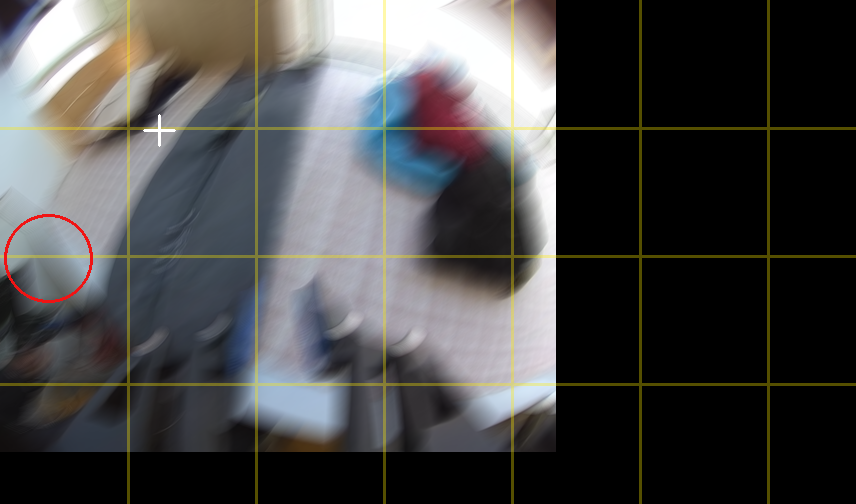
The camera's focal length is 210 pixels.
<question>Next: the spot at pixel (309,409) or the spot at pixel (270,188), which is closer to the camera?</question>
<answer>The spot at pixel (309,409)</answer>
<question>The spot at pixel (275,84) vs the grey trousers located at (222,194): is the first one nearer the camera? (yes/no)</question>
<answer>No</answer>
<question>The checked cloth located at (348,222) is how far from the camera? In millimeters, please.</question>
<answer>About 231 millimetres</answer>
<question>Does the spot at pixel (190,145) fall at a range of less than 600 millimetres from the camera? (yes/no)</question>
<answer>Yes</answer>
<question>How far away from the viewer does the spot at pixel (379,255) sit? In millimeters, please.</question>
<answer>About 210 millimetres</answer>
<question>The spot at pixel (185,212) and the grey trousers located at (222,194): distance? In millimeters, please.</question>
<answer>About 57 millimetres</answer>
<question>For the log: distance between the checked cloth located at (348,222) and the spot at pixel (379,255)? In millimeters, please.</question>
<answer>About 51 millimetres</answer>
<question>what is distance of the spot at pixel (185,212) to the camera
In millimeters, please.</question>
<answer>About 261 millimetres</answer>
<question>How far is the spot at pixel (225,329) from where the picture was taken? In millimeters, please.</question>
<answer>About 76 millimetres</answer>
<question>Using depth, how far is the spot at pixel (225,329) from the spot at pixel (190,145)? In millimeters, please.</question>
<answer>About 321 millimetres</answer>
